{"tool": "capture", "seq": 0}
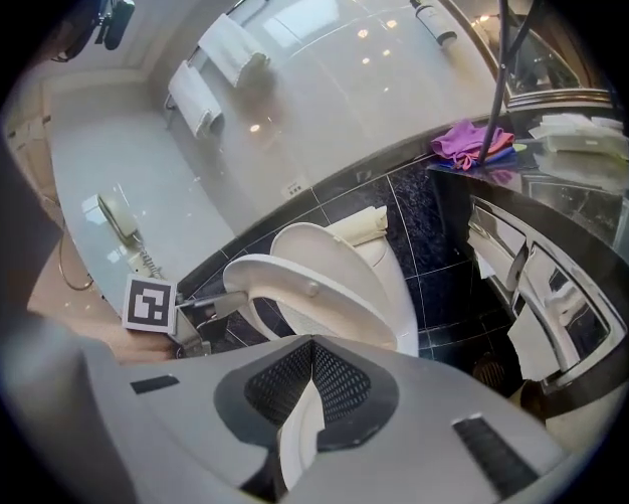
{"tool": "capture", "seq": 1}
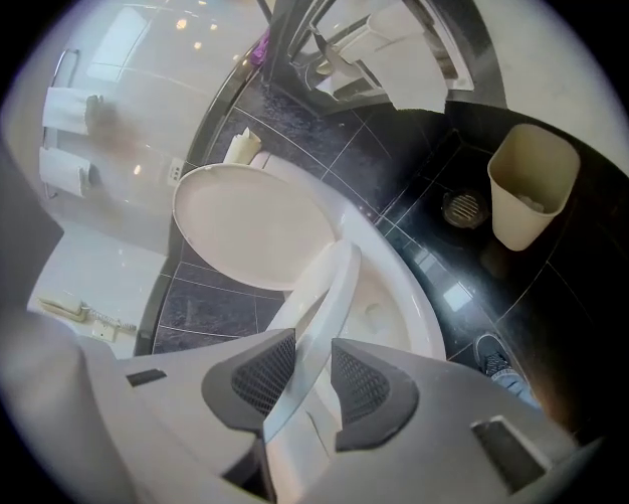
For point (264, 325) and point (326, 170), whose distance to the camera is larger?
point (264, 325)
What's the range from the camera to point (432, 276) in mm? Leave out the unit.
524
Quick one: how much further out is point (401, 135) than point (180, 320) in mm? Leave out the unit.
97
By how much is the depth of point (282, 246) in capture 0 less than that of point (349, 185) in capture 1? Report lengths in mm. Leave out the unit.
231
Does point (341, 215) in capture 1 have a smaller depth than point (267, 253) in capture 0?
yes
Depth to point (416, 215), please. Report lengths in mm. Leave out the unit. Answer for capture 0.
432
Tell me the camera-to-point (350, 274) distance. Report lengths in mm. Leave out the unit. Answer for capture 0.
359
